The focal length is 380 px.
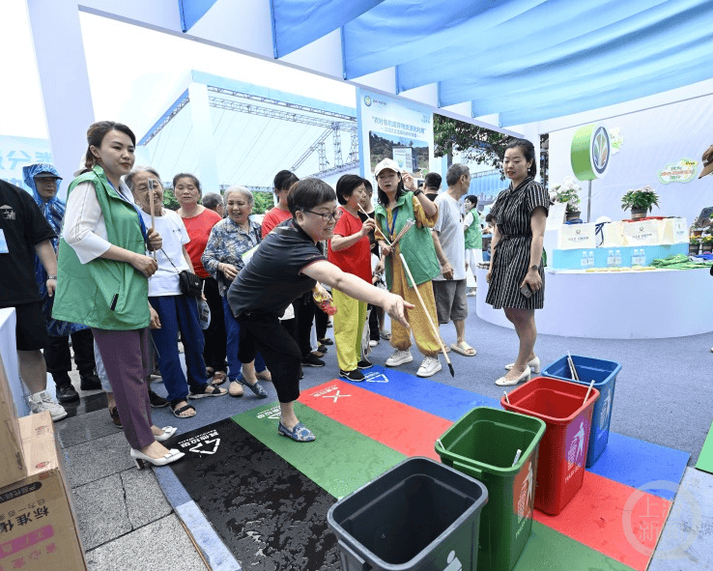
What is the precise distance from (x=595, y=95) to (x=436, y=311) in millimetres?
5312

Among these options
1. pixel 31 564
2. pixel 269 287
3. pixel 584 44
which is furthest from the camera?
pixel 584 44

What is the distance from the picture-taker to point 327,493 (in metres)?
1.66

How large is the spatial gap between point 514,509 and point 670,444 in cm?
127

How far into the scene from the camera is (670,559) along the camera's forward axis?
126 centimetres

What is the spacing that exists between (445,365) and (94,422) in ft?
8.43

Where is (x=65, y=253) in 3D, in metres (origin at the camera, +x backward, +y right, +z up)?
(-1.69, -1.29, 0.14)

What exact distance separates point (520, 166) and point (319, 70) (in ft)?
8.99

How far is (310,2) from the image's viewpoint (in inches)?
128

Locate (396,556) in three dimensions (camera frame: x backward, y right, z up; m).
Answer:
(-1.12, 0.12, -0.79)

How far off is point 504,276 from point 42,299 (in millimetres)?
2959

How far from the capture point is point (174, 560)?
4.44ft

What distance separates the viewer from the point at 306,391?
9.23ft

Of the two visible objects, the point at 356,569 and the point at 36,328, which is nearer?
the point at 356,569

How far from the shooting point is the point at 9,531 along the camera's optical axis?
3.37 feet

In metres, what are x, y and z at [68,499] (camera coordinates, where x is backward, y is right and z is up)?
(-1.13, -0.85, -0.63)

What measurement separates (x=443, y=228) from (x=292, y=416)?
207cm

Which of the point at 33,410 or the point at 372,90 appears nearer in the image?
the point at 33,410

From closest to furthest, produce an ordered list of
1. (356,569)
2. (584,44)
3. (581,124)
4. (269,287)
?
1. (356,569)
2. (269,287)
3. (584,44)
4. (581,124)

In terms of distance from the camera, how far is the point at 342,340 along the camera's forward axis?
9.72ft

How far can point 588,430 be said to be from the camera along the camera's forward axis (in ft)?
5.20

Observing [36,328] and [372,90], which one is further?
[372,90]

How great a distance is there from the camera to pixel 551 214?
4.72 meters
